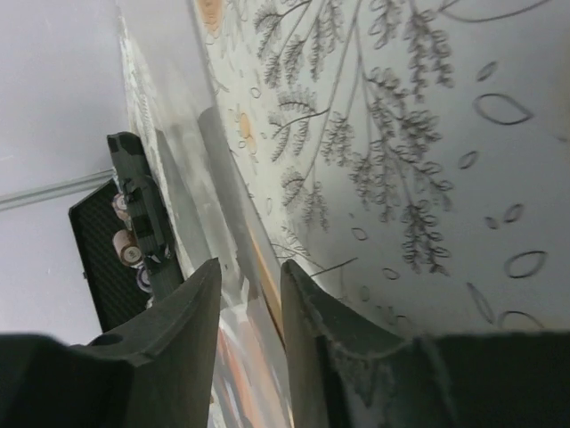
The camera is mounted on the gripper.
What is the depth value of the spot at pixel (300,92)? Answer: 12.6 centimeters
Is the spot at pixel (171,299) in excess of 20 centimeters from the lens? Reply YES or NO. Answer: NO
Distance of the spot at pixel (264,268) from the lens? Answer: 20.7 centimeters
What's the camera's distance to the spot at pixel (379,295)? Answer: 11.6 centimeters
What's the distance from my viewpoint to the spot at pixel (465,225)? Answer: 8.1 centimeters
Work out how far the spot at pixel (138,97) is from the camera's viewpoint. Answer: 50.8 centimeters
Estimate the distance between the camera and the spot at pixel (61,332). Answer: 88.4 centimeters
